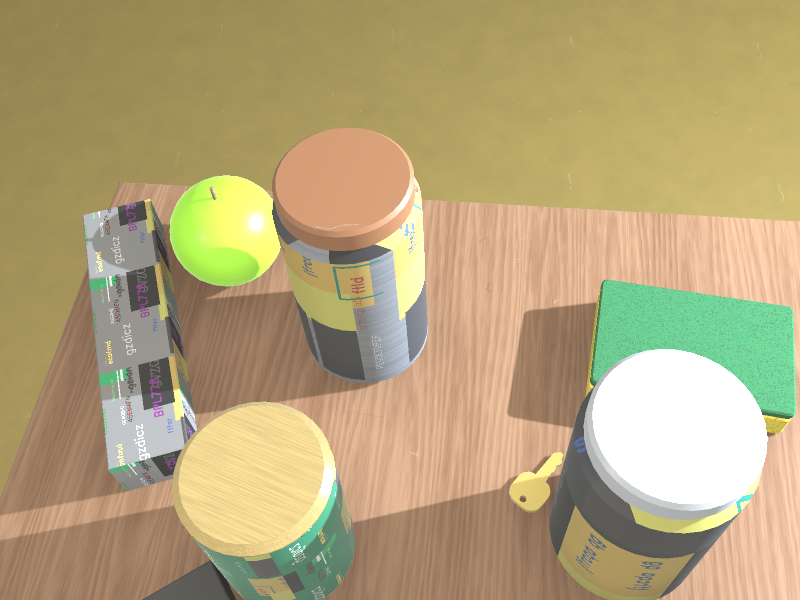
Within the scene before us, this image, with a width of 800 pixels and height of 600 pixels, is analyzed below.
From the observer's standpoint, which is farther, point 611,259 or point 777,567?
point 611,259

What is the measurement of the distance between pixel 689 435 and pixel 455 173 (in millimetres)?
1318

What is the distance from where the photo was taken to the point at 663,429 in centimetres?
35.7

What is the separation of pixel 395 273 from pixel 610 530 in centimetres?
16.2

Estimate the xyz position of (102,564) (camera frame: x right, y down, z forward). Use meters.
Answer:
(-0.166, 0.147, 0.483)

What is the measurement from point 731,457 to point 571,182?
4.293 ft

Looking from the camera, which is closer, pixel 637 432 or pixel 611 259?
pixel 637 432

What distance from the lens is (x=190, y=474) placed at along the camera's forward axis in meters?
0.392

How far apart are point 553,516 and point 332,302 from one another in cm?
16.2

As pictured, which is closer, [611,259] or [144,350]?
[144,350]

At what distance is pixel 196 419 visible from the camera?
528 mm

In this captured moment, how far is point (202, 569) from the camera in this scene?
0.442m

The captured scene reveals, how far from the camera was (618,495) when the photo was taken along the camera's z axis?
356mm

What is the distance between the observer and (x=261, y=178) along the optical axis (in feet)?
5.439

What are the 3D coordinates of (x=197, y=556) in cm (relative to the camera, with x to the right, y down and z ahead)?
(-11.3, 14.3, 48.3)

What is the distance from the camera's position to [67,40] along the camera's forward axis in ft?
6.249

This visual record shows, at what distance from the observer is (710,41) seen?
179.8 centimetres
